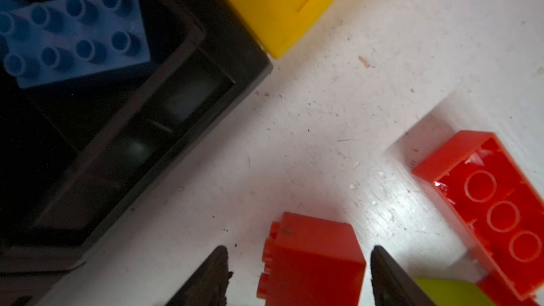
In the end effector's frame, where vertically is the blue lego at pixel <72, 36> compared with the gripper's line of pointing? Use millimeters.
Around 83 mm up, I think.
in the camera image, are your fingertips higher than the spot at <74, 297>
Yes.
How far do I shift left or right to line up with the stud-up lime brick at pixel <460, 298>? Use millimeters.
Just about 78 mm to the right.
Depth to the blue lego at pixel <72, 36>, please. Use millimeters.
The depth is 94 mm.
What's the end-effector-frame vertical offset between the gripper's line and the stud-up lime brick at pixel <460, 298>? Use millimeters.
Approximately 22 mm down.
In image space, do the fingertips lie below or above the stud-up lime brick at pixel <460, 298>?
The fingertips appear above the stud-up lime brick at pixel <460, 298> in the image.
